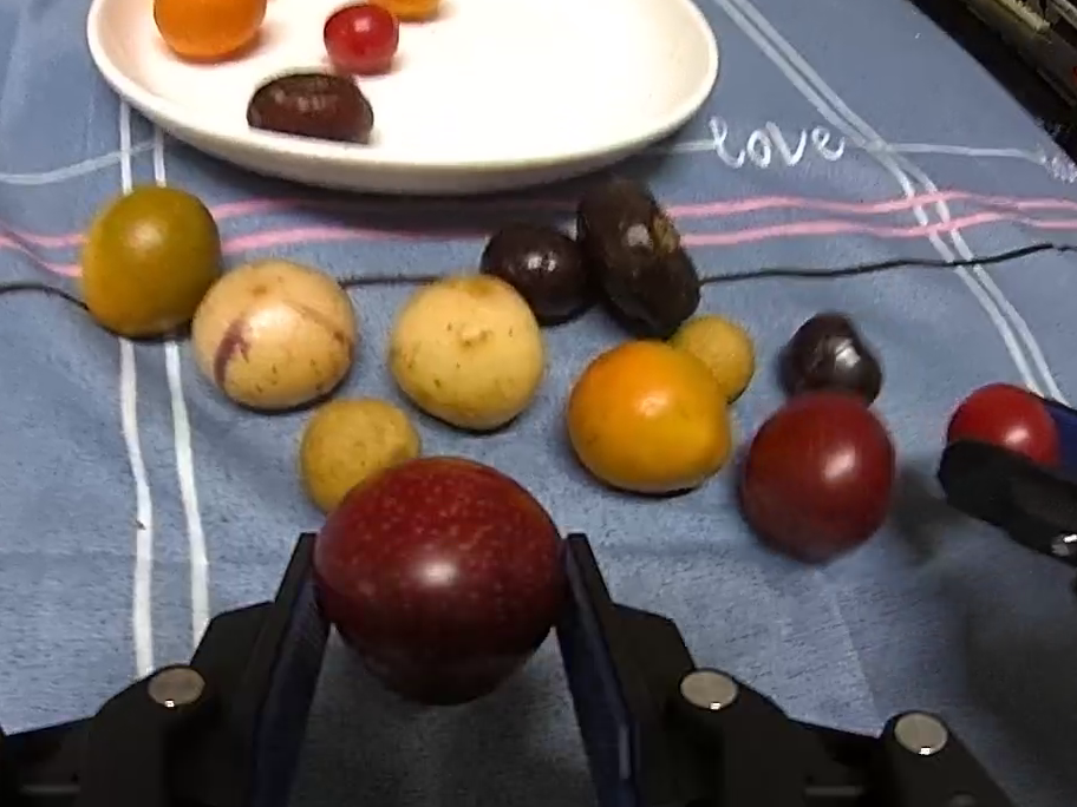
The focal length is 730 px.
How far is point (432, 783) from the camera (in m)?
0.13
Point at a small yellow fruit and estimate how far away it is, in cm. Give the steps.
Location: (351, 440)
Edge pixels: (300, 475), (401, 411)
Apparent span = √((401 − 300)² + (475 − 411)²) = 120 px
True span ≈ 2.7 cm
Distance from the camera = focal length × true span ÷ apparent span = 730 × 2.7 ÷ 120 = 16.4 cm
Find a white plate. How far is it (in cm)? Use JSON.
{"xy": [560, 57], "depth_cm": 29.1}
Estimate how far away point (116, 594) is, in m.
0.15
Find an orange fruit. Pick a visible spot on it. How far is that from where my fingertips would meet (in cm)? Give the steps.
Where the fingertips would meet: at (436, 555), depth ≈ 13.1 cm
Orange fruit: at (646, 413), depth ≈ 16.1 cm
Ahead = object depth − fingertip depth = 16.1 − 13.1 = 3.0 cm
Right of the fingertips ≈ 4.8 cm
Down from the fingertips ≈ -2.4 cm
Straight-line distance = √(ahead² + right² + down²) = √(3.0² + 4.8² + (-2.4)²) = 6.1 cm
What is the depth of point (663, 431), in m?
0.16
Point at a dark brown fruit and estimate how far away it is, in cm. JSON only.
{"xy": [646, 280], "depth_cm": 18.6}
